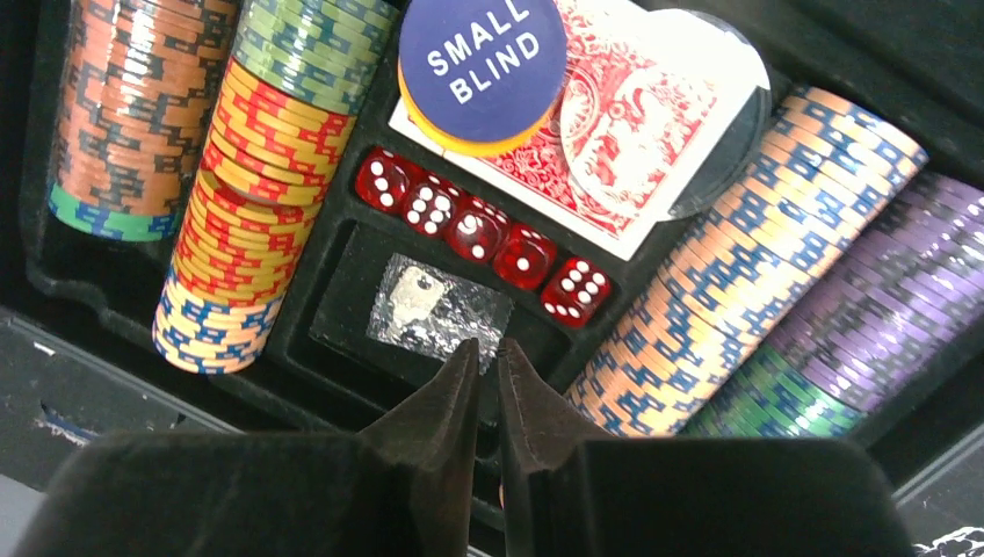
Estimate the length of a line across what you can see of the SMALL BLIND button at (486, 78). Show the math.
True size ≈ 4.7 cm
Edges: (399, 78), (564, 78)
Size in the image = 564 − 399 = 165 px
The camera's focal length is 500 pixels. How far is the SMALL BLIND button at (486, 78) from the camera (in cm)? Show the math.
Distance = focal length × true size ÷ size in the image = 500 × 4.7 ÷ 165 = 14.2 cm
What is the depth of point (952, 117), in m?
0.126
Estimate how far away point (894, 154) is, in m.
0.126
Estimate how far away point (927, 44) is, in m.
0.111
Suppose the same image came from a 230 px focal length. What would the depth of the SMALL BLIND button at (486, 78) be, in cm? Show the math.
Distance = focal length × true size ÷ size in the image = 230 × 4.7 ÷ 165 = 6.6 cm
